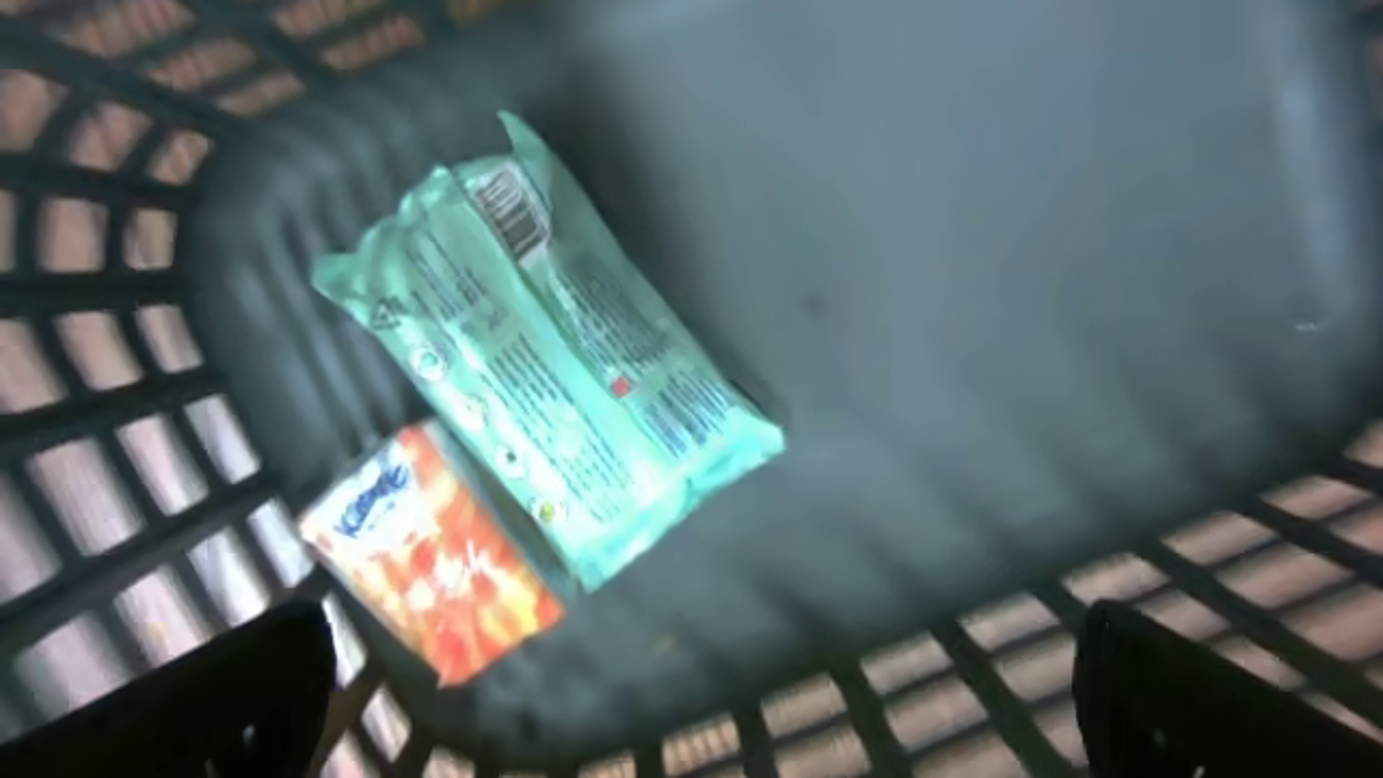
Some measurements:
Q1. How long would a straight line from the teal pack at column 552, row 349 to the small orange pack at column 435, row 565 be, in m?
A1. about 0.075 m

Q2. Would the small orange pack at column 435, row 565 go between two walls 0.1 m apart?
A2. yes

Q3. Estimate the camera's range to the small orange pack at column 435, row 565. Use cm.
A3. about 21.1 cm

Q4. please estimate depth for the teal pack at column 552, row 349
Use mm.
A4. about 205 mm

